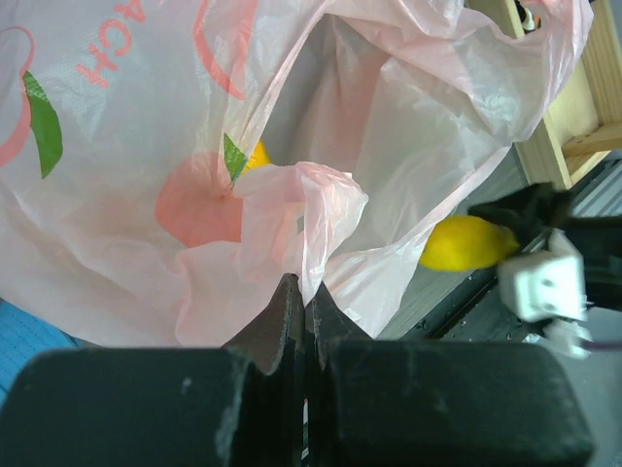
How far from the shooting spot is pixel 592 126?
2.093ft

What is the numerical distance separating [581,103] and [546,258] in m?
0.51

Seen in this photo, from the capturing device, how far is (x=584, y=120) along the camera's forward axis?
2.066 feet

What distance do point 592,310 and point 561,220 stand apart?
1.494 feet

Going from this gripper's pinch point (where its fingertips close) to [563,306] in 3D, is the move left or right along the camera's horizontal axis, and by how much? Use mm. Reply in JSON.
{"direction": "right", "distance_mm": 178}

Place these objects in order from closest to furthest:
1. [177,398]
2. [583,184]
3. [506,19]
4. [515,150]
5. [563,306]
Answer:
[177,398], [563,306], [506,19], [515,150], [583,184]

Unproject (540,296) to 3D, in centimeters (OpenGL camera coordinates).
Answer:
(16.1, -4.3, -26.6)

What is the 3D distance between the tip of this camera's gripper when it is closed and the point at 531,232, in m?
0.25

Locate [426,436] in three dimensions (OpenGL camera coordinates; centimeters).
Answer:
(0.9, -1.6, -3.0)

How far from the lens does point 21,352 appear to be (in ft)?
0.89

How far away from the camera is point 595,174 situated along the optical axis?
0.69 meters

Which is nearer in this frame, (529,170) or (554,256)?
(554,256)

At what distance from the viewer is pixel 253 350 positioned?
7.7cm

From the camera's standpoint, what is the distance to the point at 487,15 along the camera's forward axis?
0.48 meters

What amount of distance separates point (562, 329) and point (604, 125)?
0.55 meters

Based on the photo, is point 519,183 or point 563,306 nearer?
point 563,306

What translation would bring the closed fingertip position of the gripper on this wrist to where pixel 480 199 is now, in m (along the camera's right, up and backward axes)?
(0.235, 0.067, -0.373)

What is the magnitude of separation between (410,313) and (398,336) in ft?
0.10

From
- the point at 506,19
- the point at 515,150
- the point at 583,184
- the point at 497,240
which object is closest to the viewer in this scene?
the point at 497,240

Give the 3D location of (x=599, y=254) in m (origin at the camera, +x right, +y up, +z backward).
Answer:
(0.227, -0.015, -0.299)

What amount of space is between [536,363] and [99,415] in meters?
0.04

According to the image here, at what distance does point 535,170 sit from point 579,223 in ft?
0.91

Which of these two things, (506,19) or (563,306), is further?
(506,19)

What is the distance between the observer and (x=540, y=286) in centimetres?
26.5

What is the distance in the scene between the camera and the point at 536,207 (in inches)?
13.02

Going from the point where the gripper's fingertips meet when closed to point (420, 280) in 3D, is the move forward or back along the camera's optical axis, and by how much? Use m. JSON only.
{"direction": "forward", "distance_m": 0.326}

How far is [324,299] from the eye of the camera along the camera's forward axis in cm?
11.4
